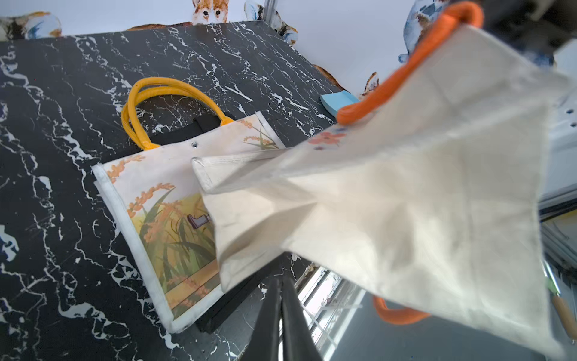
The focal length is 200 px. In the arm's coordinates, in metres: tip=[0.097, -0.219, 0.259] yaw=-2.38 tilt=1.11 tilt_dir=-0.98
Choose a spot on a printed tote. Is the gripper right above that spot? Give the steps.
Printed tote: pixel (150, 193)
Where the gripper would land: (224, 314)
Error right in the picture: about -0.139 m
Error up in the picture: about 0.146 m
Picture right, in the arm's axes = (cos(yaw), sin(yaw)) = (cos(-2.38), sin(-2.38)) = (-0.724, -0.690)
Picture up, in the arm's axes = (-sin(yaw), cos(yaw)) = (0.690, -0.724)
Move = error right * picture right + error up * picture up = -0.139 * (-0.724, -0.690) + 0.146 * (0.690, -0.724) = (0.201, -0.010) m
New position = tip + move = (0.097, -0.219) + (0.201, -0.010) = (0.298, -0.229) m
Distance to move = sqrt(0.201^2 + (-0.010)^2) = 0.201 m
Lined up (within 0.02 m)? 0.201 >= 0.02, so no
